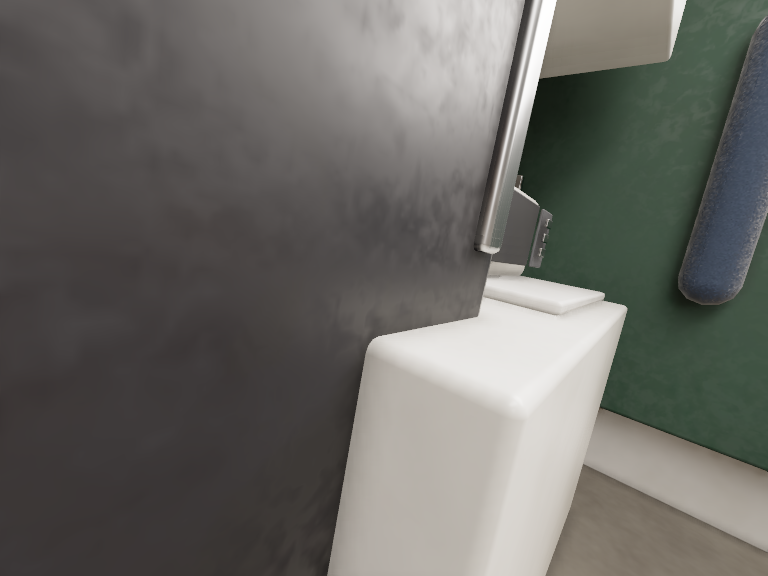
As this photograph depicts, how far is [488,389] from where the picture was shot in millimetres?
263

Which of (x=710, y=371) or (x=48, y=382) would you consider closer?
(x=48, y=382)

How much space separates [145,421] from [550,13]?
23.58 inches

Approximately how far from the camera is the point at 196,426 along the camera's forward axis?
8.39 inches

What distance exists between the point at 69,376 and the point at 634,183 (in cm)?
185.1

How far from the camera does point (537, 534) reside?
0.528m

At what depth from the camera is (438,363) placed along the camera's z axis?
0.296 metres

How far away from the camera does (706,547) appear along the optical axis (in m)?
1.304

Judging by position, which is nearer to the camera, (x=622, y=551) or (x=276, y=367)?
(x=276, y=367)

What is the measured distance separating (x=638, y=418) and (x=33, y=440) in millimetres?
1876

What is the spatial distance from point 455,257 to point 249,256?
27.9cm

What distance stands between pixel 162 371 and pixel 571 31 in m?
1.471

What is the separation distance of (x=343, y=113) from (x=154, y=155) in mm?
130

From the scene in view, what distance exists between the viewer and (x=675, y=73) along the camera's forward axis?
137.6 cm

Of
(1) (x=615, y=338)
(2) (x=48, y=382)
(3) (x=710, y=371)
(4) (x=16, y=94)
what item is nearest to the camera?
(4) (x=16, y=94)

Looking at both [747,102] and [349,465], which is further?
[747,102]

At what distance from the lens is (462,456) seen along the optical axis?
0.270m

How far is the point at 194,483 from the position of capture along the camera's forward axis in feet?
0.725

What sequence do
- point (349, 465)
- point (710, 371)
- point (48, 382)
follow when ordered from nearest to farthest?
point (48, 382)
point (349, 465)
point (710, 371)

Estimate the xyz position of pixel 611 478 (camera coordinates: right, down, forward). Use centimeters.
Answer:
(109.2, 91.5, 163.9)

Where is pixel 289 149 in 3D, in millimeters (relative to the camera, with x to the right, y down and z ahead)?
(-61, -89, 219)

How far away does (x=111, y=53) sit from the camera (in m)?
0.145

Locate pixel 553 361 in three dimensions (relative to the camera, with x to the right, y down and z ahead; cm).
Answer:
(18.0, 7.8, 36.3)
